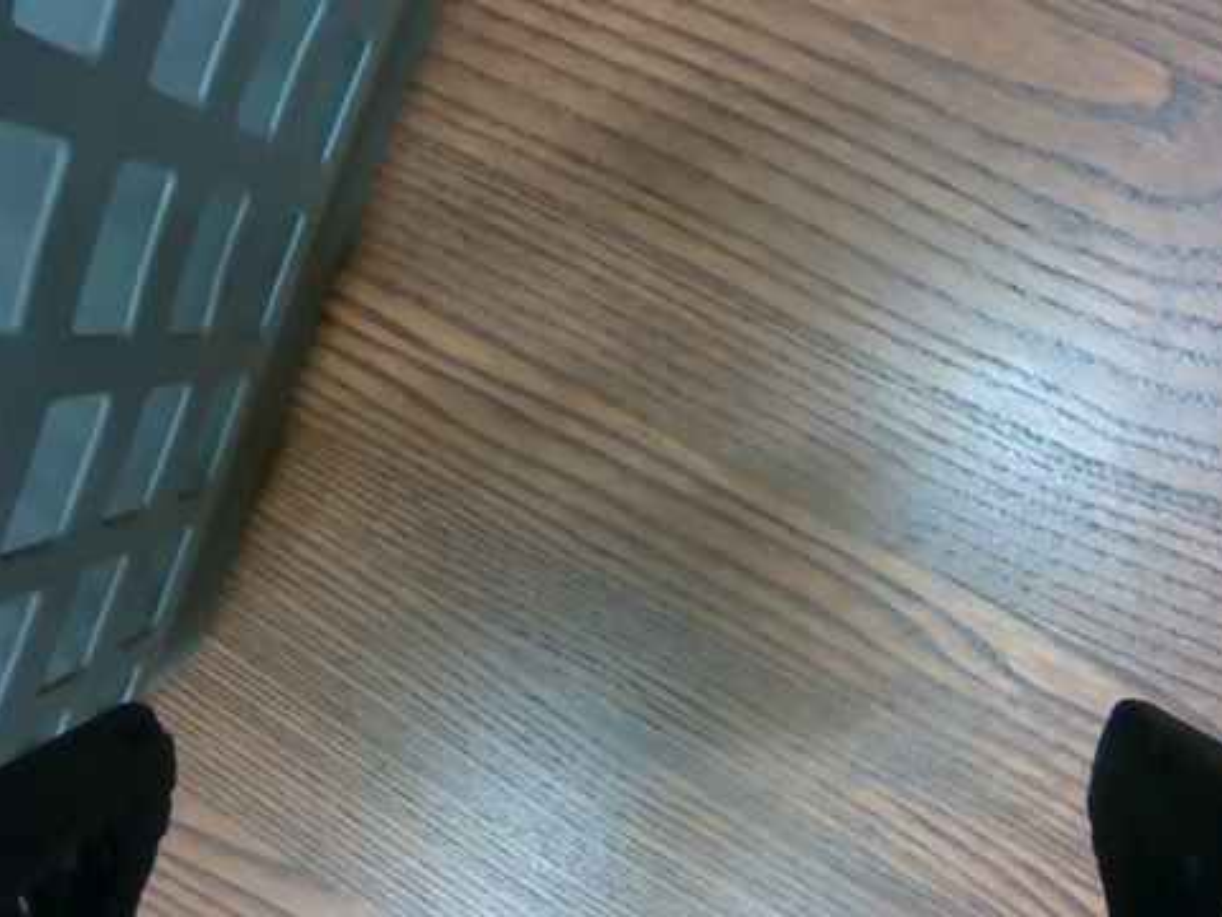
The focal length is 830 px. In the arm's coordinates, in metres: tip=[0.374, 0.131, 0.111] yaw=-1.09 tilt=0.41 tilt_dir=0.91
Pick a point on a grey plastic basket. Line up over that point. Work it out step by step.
Grey plastic basket: at (82, 164)
Spot straight below the gripper: (687, 557)
Error right in the image ≈ -0.073 m
Error up in the image ≈ 0.071 m
Image right, in the arm's axes = (cos(yaw), sin(yaw)) = (cos(-1.09), sin(-1.09)) = (0.462, -0.887)
Image up, in the arm's axes = (-sin(yaw), cos(yaw)) = (0.887, 0.462)
Move = error right × image right + error up × image up = -0.073 × (0.462, -0.887) + 0.071 × (0.887, 0.462) = (0.029, 0.098) m
New position = tip + move = (0.374, 0.131) + (0.029, 0.098) = (0.403, 0.229) m
Length of the move = √(0.029² + 0.098²) = 0.102 m
Lined up to begin with (within 0.02 m)? 0.102 ≥ 0.02, so no
